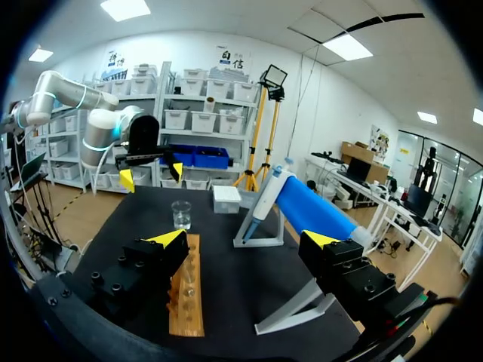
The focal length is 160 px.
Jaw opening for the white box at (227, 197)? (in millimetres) 113 mm
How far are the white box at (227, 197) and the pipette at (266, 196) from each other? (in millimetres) I'd say 321 mm.
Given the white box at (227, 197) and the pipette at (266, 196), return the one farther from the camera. The white box, by depth.
